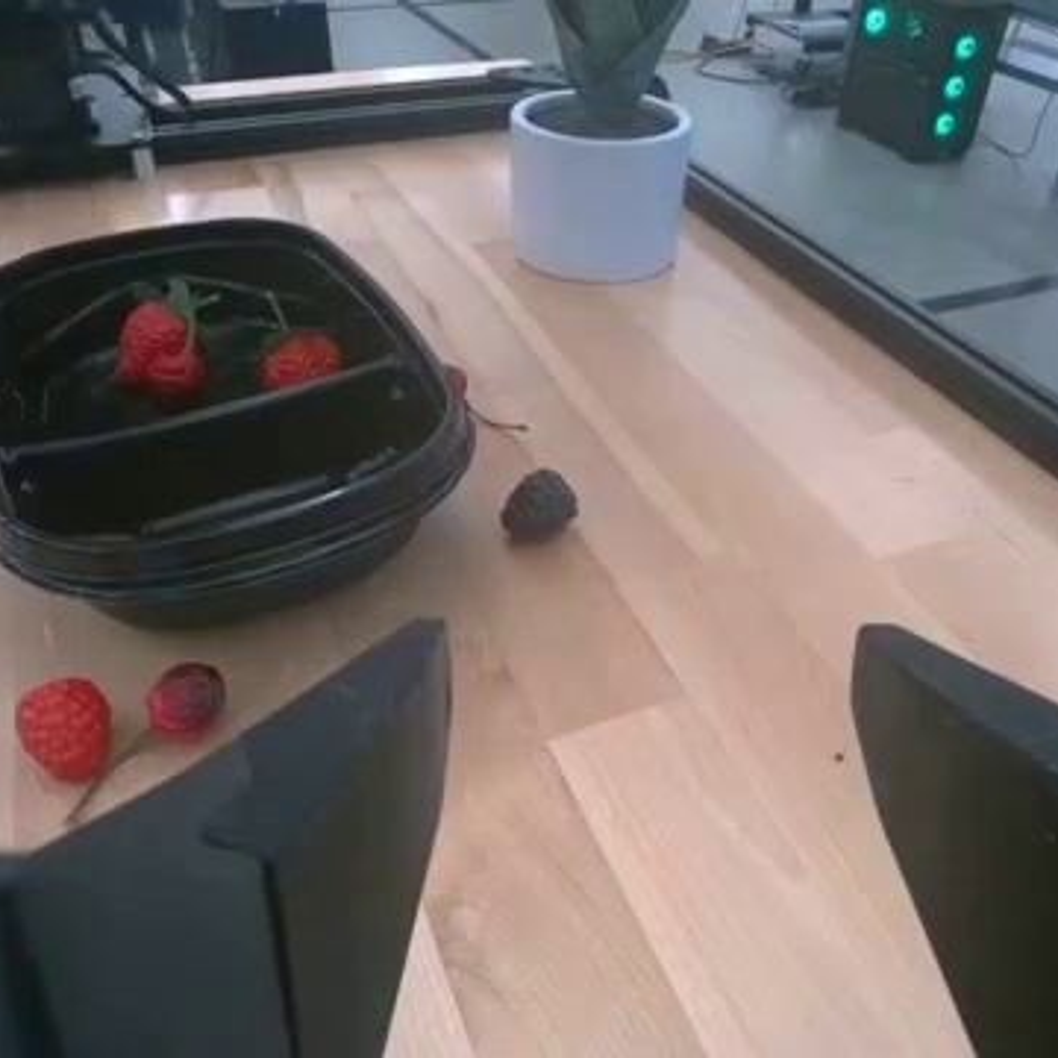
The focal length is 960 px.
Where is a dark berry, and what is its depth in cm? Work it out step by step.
Position in the image: (539, 504)
Edge pixels: (509, 538), (565, 482)
Span in pixels = √((565 − 509)² + (538 − 482)²) = 79 px
True span ≈ 2.8 cm
Depth = focal length × true span ÷ span in pixels = 960 × 2.8 ÷ 79 = 34.0 cm
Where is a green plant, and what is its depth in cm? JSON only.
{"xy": [601, 177], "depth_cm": 48.0}
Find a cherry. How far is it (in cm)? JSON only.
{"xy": [186, 700], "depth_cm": 26.6}
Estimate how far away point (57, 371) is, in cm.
40.4
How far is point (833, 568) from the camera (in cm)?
34.4
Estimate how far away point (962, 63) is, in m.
3.055
